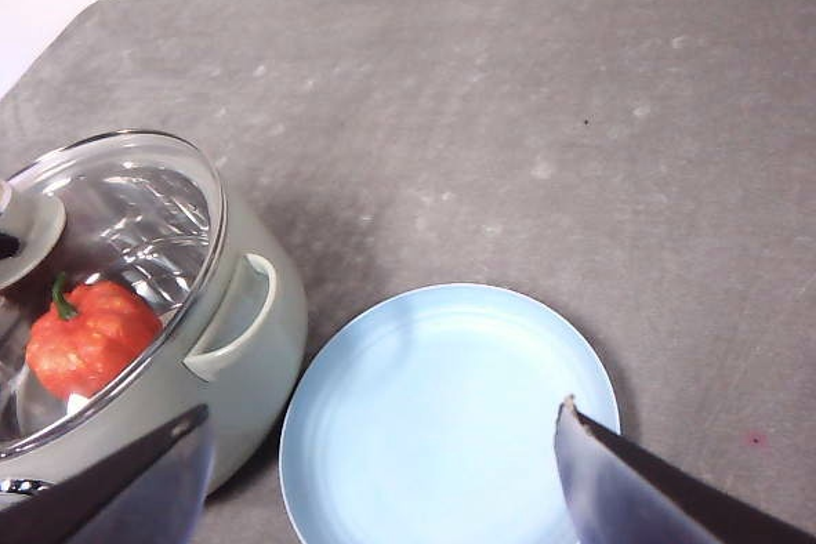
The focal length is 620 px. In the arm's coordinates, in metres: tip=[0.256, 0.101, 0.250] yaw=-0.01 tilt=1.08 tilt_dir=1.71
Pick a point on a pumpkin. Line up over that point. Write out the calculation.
Pumpkin: at (91, 336)
Going straight down, the gripper lands: below the picture
Gap right in the picture ≈ -0.221 m
Gap up in the picture ≈ 0.158 m
Picture right, in the arm's axes = (cos(yaw), sin(yaw)) = (cos(-0.01), sin(-0.01)) = (1.000, -0.010)
Picture up, in the arm's axes = (-sin(yaw), cos(yaw)) = (0.010, 1.000)
Move = gap right * picture right + gap up * picture up = -0.221 * (1.000, -0.010) + 0.158 * (0.010, 1.000) = (-0.219, 0.160) m
New position = tip + move = (0.256, 0.101) + (-0.219, 0.160) = (0.037, 0.261) m
Distance to move = sqrt((-0.219)^2 + 0.160^2) = 0.271 m
Already lined up (within 0.02 m)? 0.271 >= 0.02, so no
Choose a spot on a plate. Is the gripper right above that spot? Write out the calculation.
Plate: at (443, 387)
Going straight down, the gripper lands: below the picture
Gap right in the picture ≈ -0.022 m
Gap up in the picture ≈ 0.147 m
Picture right, in the arm's axes = (cos(yaw), sin(yaw)) = (cos(-0.01), sin(-0.01)) = (1.000, -0.010)
Picture up, in the arm's axes = (-sin(yaw), cos(yaw)) = (0.010, 1.000)
Move = gap right * picture right + gap up * picture up = -0.022 * (1.000, -0.010) + 0.147 * (0.010, 1.000) = (-0.021, 0.147) m
New position = tip + move = (0.256, 0.101) + (-0.021, 0.147) = (0.235, 0.248) m
Distance to move = sqrt((-0.021)^2 + 0.147^2) = 0.148 m
Lined up (within 0.02 m)? 0.148 >= 0.02, so no
